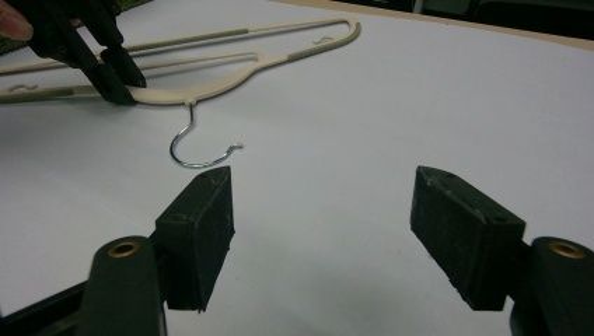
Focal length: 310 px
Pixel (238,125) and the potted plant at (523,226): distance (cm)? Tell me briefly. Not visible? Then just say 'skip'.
skip
Locate a hook with one point. Not visible? Then just say 'skip'.
(173,144)
